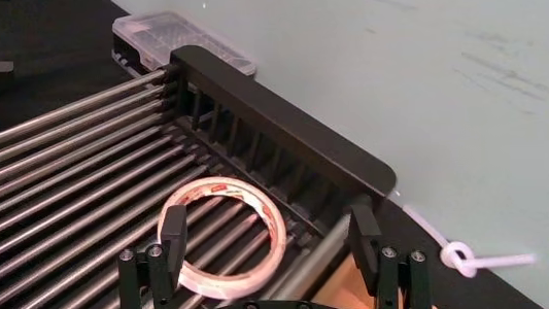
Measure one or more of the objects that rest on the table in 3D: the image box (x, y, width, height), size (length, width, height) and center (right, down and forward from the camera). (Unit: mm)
- white cable tie: [403, 205, 134, 73], [110, 23, 16], [151, 84, 353] mm

